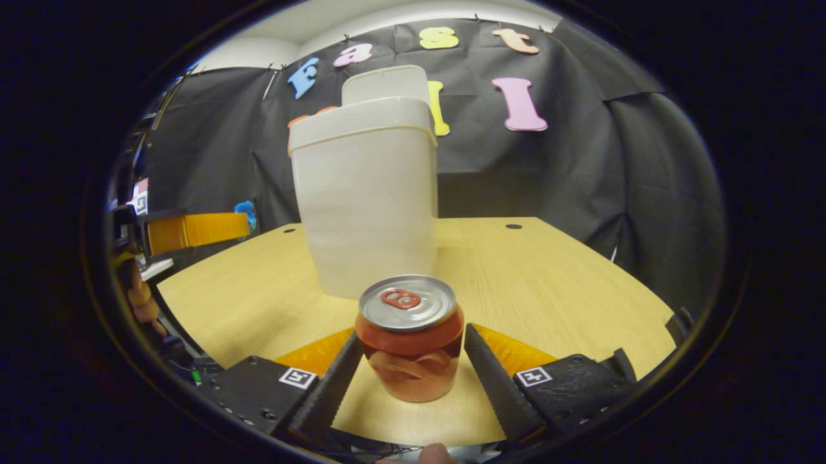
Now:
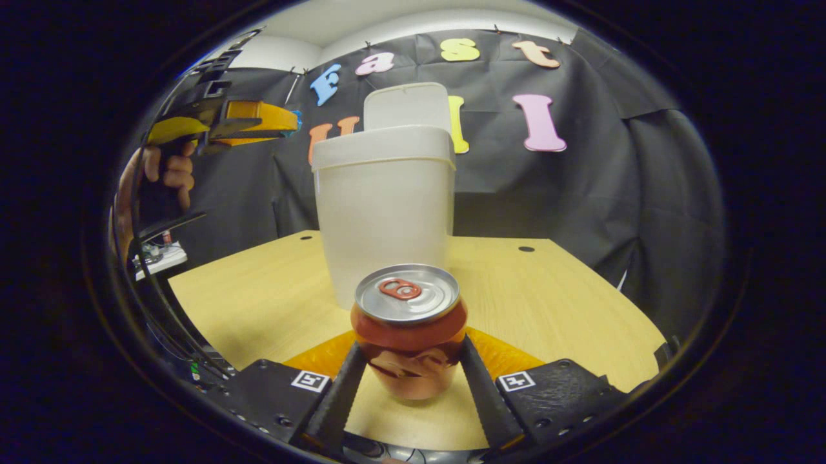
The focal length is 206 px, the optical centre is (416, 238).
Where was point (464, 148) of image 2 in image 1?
[445, 130]
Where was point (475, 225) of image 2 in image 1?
[460, 206]
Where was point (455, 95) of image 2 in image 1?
[434, 80]
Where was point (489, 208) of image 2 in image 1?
[473, 189]
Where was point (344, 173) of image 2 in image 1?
[323, 149]
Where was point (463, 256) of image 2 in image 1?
[449, 235]
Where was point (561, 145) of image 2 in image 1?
[542, 125]
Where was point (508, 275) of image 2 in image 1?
[499, 252]
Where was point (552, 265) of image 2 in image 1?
[542, 242]
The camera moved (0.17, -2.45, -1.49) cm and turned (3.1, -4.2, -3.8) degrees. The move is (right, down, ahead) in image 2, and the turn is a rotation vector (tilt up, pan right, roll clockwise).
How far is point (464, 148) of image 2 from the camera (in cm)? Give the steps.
In image 1: (445, 130)
Lens distortion: too large to triangulate
Depth by eye ≈ 67.2 cm
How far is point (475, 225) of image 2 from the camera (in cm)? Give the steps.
In image 1: (460, 206)
Lens distortion: small
Corrected for the turn = (460, 206) rotated by (-3.1, 4.2, 3.8) degrees = (477, 220)
Shift in y = 220 - 225 = -5 px, too small to triangulate
Depth by eye ≈ 74.2 cm
